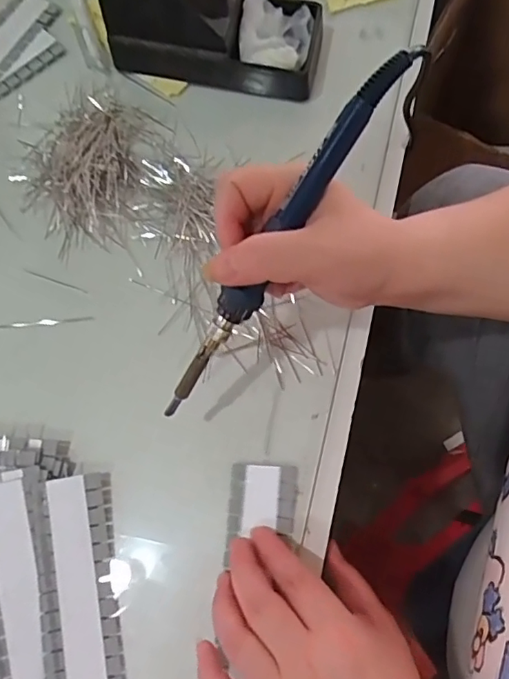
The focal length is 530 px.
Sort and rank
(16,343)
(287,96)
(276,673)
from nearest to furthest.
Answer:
(276,673)
(16,343)
(287,96)

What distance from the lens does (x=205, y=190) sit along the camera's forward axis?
403 mm

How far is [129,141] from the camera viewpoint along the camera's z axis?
424mm

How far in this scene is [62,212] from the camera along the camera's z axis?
0.406 metres

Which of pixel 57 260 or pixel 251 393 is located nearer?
pixel 251 393

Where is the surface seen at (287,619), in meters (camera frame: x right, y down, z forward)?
(0.018, 0.148, 0.268)

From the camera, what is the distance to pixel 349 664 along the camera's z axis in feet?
0.833

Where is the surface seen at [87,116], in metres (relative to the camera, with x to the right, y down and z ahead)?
(-0.122, -0.165, 0.433)

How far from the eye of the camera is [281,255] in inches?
10.12

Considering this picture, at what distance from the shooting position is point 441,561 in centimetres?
53.8

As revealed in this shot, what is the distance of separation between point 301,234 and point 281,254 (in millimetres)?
13

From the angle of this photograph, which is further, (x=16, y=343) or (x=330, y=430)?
(x=16, y=343)

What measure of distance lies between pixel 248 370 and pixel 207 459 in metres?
0.064

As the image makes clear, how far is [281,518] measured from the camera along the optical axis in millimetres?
323

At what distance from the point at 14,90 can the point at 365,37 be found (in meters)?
0.282

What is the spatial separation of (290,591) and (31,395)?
0.211 meters

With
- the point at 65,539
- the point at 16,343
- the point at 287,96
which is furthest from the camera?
the point at 287,96

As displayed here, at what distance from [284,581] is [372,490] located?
859mm

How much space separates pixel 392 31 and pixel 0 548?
0.475 meters

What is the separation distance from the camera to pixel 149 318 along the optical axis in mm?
377

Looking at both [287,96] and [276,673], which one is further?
[287,96]

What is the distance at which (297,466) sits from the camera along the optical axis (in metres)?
0.335

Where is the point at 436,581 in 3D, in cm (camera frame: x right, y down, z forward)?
(19.4, 25.8, 52.6)
